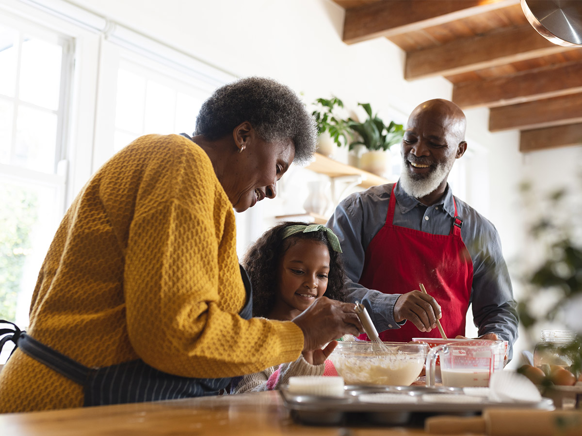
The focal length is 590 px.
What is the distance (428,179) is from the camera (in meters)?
2.26

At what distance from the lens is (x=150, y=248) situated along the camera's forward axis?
2.91 feet

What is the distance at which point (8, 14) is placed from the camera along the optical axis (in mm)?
2375

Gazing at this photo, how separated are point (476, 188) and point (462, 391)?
207 inches

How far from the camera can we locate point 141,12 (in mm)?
2764

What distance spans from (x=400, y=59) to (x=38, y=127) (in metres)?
3.12

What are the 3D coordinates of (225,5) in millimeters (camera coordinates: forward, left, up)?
(3205, 359, 1162)

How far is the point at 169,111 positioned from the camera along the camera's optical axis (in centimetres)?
310

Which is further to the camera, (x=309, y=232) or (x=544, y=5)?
(x=309, y=232)

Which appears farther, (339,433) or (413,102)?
(413,102)

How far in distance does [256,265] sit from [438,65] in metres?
3.20

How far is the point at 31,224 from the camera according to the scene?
2.51m

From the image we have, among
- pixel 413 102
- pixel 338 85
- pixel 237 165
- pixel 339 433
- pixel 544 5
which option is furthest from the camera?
pixel 413 102

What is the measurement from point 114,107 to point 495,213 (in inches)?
171

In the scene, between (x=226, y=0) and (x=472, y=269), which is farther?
(x=226, y=0)

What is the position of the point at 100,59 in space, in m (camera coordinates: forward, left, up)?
(2.64, 0.86, 0.72)

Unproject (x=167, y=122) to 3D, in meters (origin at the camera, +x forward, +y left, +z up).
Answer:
(3.10, 0.65, 0.50)

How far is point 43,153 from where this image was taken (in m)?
2.55

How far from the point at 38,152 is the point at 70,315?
5.93 feet

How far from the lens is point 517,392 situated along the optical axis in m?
0.78

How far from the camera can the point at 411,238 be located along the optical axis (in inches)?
86.0

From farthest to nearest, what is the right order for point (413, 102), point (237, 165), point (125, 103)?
point (413, 102) → point (125, 103) → point (237, 165)

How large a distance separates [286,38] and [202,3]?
0.70 meters
